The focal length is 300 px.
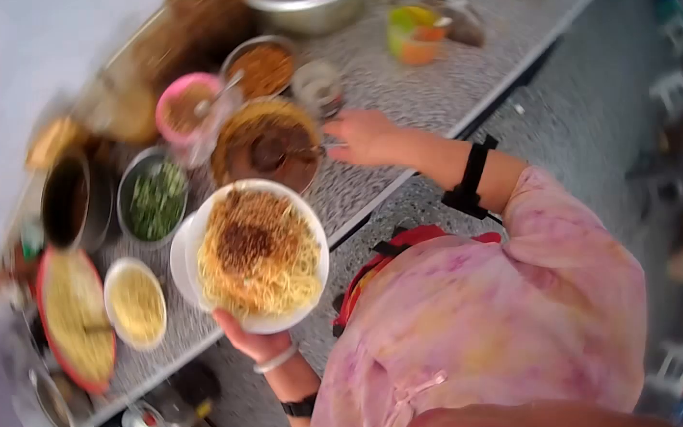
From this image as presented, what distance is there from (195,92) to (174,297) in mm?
436

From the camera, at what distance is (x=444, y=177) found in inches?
13.46

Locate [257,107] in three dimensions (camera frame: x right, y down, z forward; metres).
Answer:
(-0.154, -0.197, 0.511)

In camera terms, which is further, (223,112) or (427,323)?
(223,112)

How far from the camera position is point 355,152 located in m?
0.376

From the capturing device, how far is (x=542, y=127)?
4.228 feet

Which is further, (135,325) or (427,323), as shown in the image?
(135,325)

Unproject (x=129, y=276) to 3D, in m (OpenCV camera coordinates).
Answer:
(-0.443, 0.138, 0.502)

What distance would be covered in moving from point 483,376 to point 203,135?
528 mm

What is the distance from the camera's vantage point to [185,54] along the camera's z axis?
0.476m

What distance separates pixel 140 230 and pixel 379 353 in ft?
1.822

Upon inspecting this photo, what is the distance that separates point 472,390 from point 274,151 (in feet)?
1.578

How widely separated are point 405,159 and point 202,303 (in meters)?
0.324

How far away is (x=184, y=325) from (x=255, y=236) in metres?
0.402

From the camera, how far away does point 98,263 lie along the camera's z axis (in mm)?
573

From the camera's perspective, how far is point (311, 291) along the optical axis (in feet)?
1.158

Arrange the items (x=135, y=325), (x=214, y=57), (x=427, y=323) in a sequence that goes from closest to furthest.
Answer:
(x=427, y=323) → (x=135, y=325) → (x=214, y=57)

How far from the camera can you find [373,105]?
56.3cm

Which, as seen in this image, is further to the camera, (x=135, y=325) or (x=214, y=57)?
(x=214, y=57)

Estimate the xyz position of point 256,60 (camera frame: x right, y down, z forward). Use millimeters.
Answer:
(-174, -323, 550)

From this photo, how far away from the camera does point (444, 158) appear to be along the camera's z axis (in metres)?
0.334

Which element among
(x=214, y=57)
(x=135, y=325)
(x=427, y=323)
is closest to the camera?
(x=427, y=323)

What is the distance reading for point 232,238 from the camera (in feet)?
1.064
